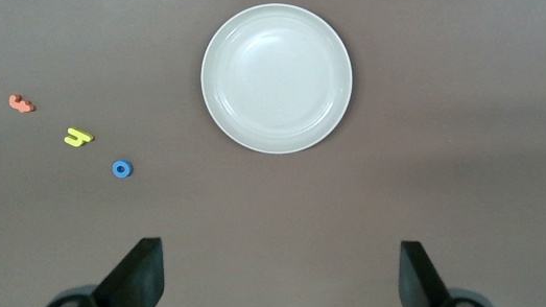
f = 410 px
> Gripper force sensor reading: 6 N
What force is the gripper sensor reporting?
The gripper force sensor reports 6 N.
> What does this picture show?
A white round plate and three small colourful pieces, one orange, one yellow and one blue, lie on a plain grey-brown surface, with two dark gripper fingers at the bottom edge.
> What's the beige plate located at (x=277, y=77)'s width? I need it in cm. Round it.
20
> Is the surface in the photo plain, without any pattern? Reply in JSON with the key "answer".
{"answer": "yes"}
